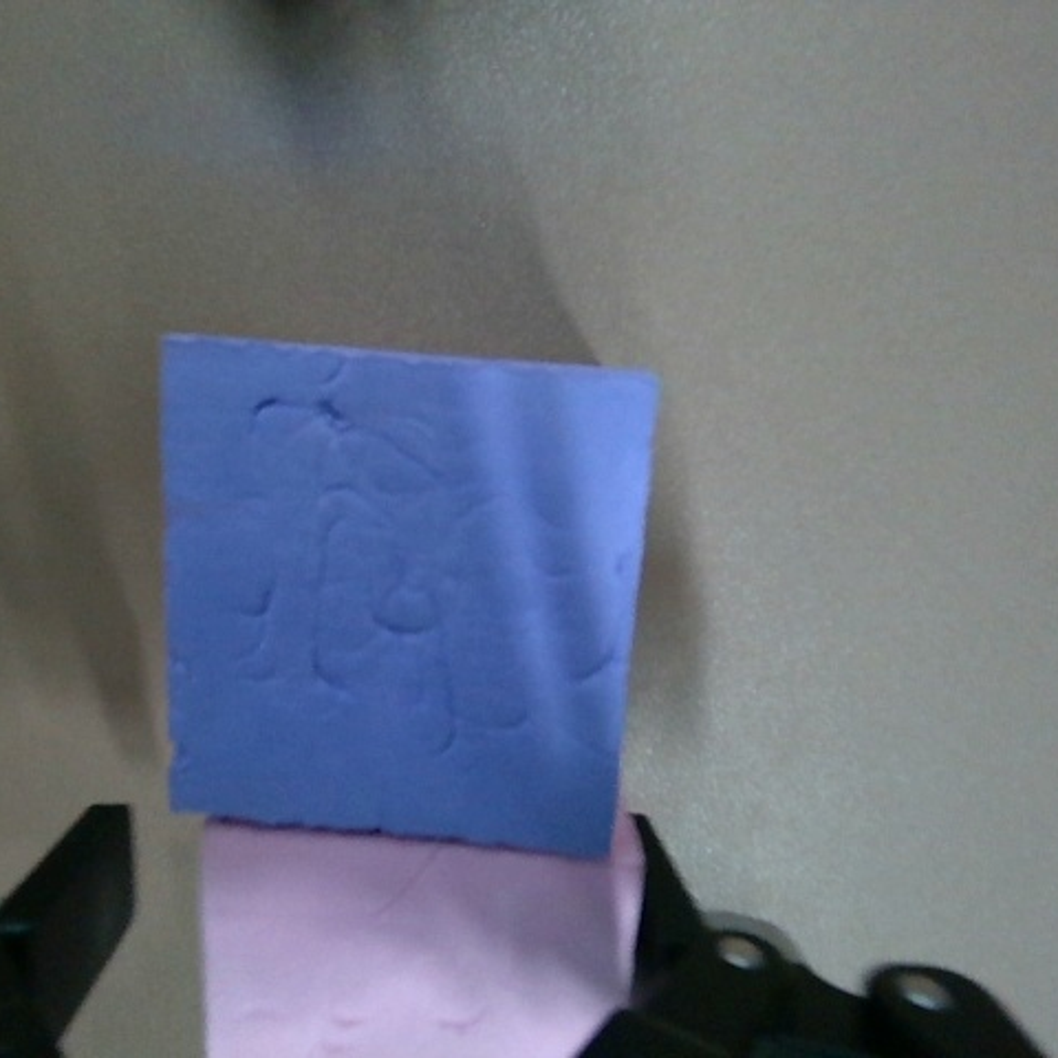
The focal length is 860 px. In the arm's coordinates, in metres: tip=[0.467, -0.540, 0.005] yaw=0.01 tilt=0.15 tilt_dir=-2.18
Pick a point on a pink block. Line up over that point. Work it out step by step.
Pink block: at (375, 946)
Where the gripper would land: (369, 861)
Gap right in the image ~ 0.008 m
Gap up in the image ~ 0.017 m (as if seen from straight overhead; perspective puts the point's pixel below the landing spot)
Image right, in the arm's axes = (cos(yaw), sin(yaw)) = (cos(0.01), sin(0.01)) = (1.000, 0.010)
Image up, in the arm's axes = (-sin(yaw), cos(yaw)) = (-0.010, 1.000)
Move = gap right * image right + gap up * image up = 0.008 * (1.000, 0.010) + 0.017 * (-0.010, 1.000) = (0.008, 0.017) m
Target = tip + move = (0.467, -0.540) + (0.008, 0.017) = (0.475, -0.523) m
Length of the move = sqrt(0.008**2 + 0.017**2) = 0.019 m
Lined up already (within 0.02 m)? 0.019 < 0.02, so yes
